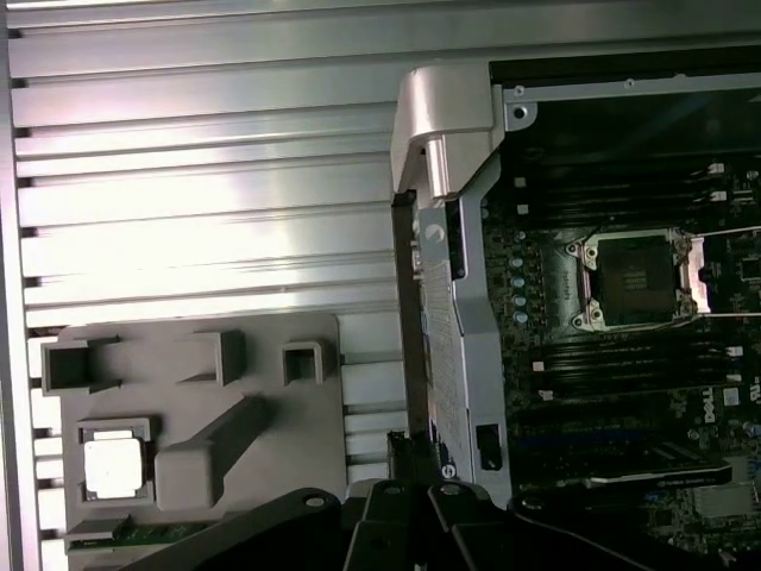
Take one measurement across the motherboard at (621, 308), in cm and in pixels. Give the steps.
Real size ≈ 25.8 cm
Endpoints: (621, 164), (621, 506)
Apparent size = 506 - 164 = 342 px
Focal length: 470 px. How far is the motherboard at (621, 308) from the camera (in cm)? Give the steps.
Distance from the camera = focal length × real size / apparent size = 470 × 25.8 / 342 = 35.5 cm
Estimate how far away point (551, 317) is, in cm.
35.2
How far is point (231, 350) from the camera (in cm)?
34.4
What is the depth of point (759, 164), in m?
0.361
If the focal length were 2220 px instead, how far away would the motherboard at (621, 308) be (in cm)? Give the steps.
Distance from the camera = focal length × real size / apparent size = 2220 × 25.8 / 342 = 167.5 cm
